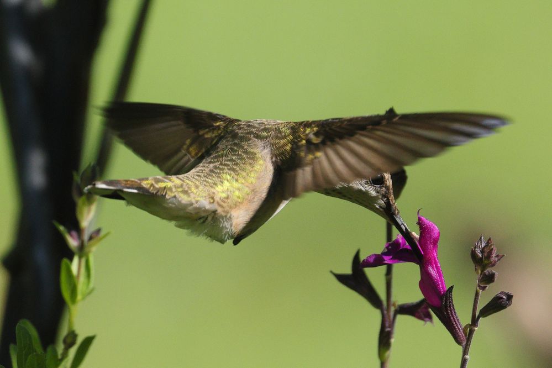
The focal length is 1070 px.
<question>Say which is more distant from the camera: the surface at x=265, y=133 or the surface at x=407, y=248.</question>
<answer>The surface at x=265, y=133 is more distant.</answer>
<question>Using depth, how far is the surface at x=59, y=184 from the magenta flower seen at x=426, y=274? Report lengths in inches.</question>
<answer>Just about 3.4 in.</answer>
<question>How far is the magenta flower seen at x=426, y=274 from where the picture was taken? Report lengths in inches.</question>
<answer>About 9.2 in from the camera.</answer>
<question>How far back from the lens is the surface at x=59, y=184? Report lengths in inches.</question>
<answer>Approximately 9.7 in.</answer>
